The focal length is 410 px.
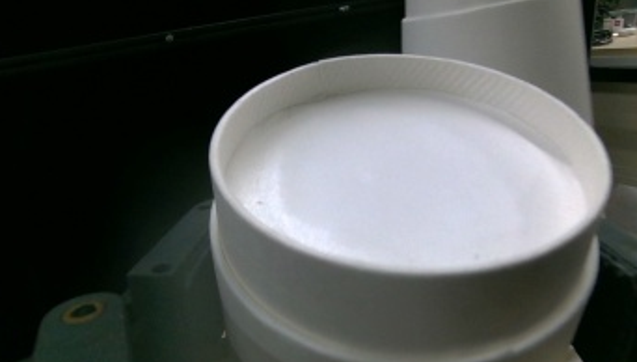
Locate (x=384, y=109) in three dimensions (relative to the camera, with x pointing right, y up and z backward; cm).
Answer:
(1.5, 1.6, -9.1)

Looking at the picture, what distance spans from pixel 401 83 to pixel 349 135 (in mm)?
24

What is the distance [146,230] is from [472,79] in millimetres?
1253

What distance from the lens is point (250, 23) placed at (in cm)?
116.9

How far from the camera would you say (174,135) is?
1165 mm

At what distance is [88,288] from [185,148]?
1.605 feet

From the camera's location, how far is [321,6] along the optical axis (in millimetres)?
1242

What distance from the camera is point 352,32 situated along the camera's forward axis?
1.30 meters

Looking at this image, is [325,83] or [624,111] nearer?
[325,83]

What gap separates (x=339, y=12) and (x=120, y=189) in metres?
0.82

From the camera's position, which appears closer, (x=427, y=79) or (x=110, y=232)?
(x=427, y=79)

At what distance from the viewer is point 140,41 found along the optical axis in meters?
1.08

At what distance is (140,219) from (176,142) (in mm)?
244

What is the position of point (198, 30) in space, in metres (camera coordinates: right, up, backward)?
(-0.320, 0.402, -1.123)

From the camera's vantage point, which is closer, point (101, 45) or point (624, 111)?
point (101, 45)

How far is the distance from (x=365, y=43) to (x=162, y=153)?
0.71 m

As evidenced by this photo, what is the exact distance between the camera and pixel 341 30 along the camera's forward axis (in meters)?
1.29

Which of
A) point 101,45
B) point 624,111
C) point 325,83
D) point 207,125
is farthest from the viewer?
point 624,111

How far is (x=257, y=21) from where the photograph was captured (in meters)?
1.18

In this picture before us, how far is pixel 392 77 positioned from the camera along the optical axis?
0.10m

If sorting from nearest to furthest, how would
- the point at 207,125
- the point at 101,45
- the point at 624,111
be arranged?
the point at 101,45 → the point at 207,125 → the point at 624,111

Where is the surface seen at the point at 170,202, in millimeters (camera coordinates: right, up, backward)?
(-429, -63, -1212)

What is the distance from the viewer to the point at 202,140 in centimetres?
119.5
